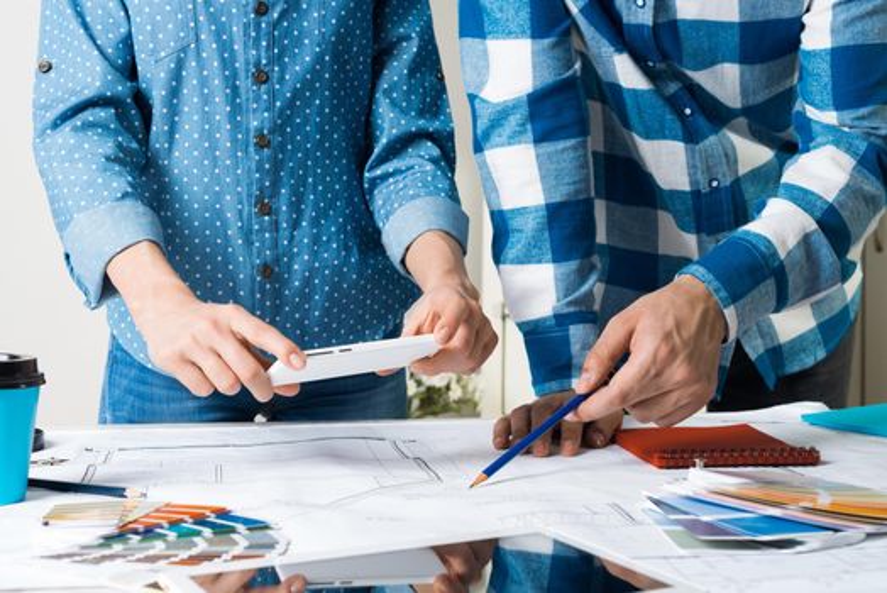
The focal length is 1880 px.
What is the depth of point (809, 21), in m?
1.83
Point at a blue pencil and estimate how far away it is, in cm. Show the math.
Position in the image: (528, 439)
Endpoints: (469, 488), (589, 393)
Size in pixels = √((589 - 469)² + (488 - 393)²) = 153 px
Physical size ≈ 12.9 cm
Distance from the camera = focal length · physical size / size in pixels = 1880 · 12.9 / 153 = 158.5 cm
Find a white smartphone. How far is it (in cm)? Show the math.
Position in the image: (356, 360)
Endpoints: (268, 375), (437, 344)
Size in pixels = √((437 - 268)² + (375 - 344)²) = 172 px
Physical size ≈ 14.2 cm
Distance from the camera = focal length · physical size / size in pixels = 1880 · 14.2 / 172 = 155.2 cm
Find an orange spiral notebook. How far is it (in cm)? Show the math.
Position in the image: (713, 448)
Endpoints: (617, 443), (818, 453)
Size in pixels = √((818 - 617)² + (453 - 443)²) = 201 px
Physical size ≈ 17.9 cm
Distance from the camera = focal length · physical size / size in pixels = 1880 · 17.9 / 201 = 167.4 cm
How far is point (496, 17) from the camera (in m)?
1.88
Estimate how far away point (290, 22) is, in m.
1.82
